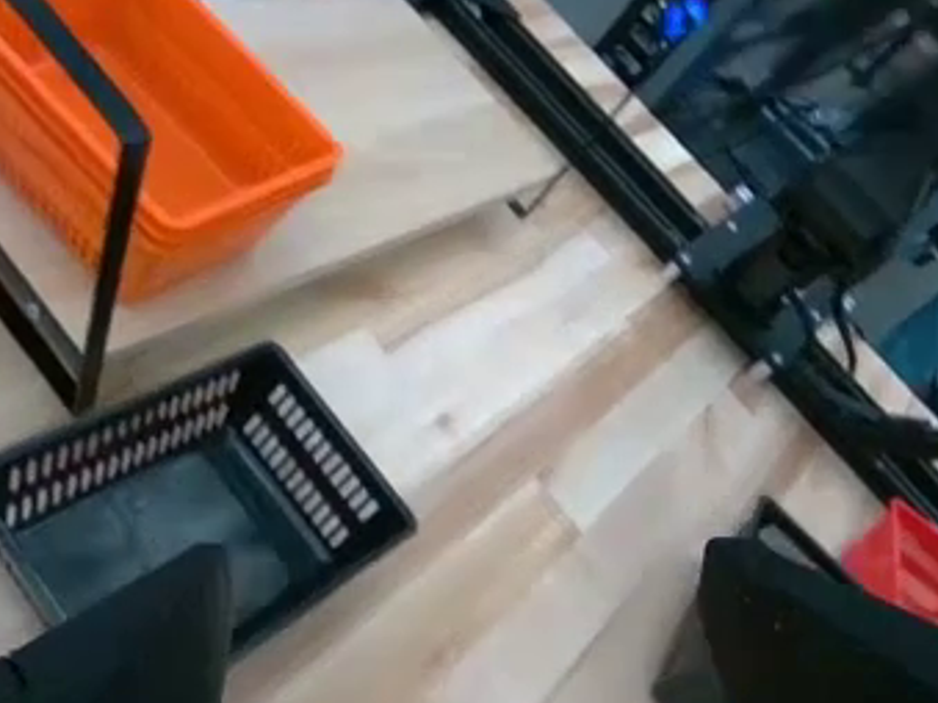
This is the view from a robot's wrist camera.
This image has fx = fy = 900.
Gripper tips nearest to the black basket at (195, 499) or the orange baskets at (217, 120)?
(A) the black basket
(B) the orange baskets
Answer:
(A) the black basket
